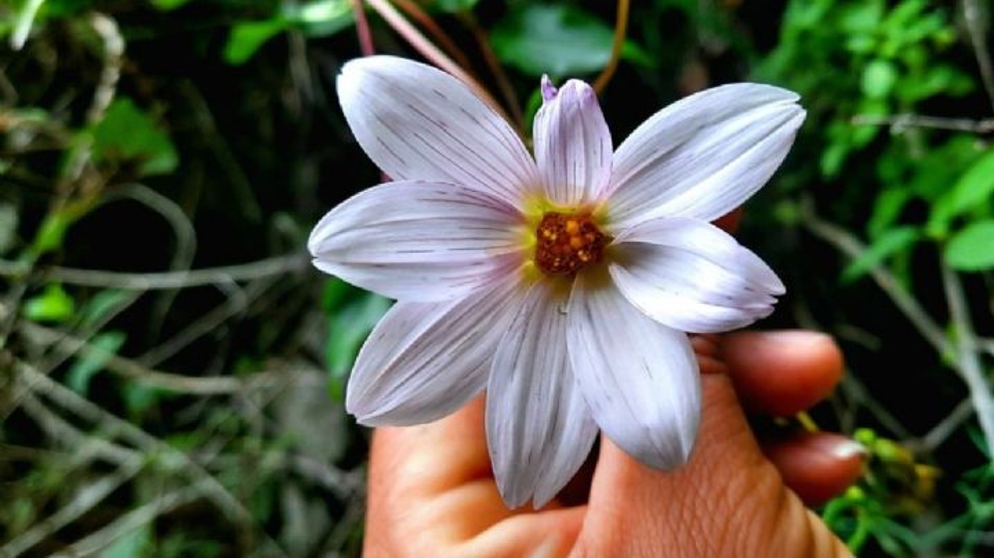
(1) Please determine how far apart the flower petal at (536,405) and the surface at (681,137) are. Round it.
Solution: Around 6 centimeters
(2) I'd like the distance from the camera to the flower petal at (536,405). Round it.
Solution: Around 26 centimeters
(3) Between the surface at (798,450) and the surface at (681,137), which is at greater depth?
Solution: The surface at (798,450)
